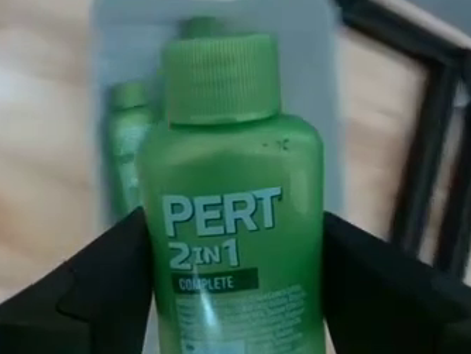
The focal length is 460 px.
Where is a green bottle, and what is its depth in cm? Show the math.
Location: (229, 161)
Endpoints: (145, 212), (321, 209)
Size in pixels = sqrt((321 - 145)**2 + (212 - 209)**2) = 176 px
True size ~ 3.4 cm
Depth = focal length * true size / size in pixels = 460 * 3.4 / 176 = 8.9 cm
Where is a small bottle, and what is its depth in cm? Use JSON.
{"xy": [129, 126], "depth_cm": 27.4}
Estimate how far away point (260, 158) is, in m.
0.081
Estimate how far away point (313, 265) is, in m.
0.088
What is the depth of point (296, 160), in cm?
8.3
